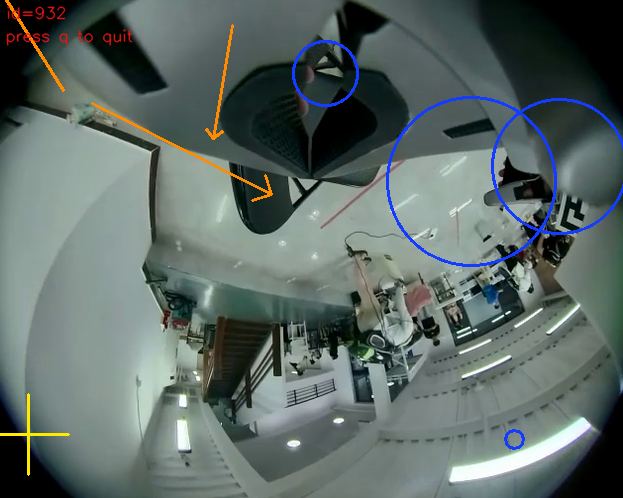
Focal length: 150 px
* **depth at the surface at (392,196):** 120 centimetres
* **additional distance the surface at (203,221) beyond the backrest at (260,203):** 88 centimetres
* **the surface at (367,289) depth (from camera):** 150 centimetres
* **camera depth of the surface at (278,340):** 331 centimetres
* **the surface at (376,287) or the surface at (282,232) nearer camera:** the surface at (282,232)
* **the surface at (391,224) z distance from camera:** 149 centimetres
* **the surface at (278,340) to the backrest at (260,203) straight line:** 391 centimetres
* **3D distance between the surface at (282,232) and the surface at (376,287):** 248 centimetres
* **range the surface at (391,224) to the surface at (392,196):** 39 centimetres
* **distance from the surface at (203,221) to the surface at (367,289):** 174 centimetres
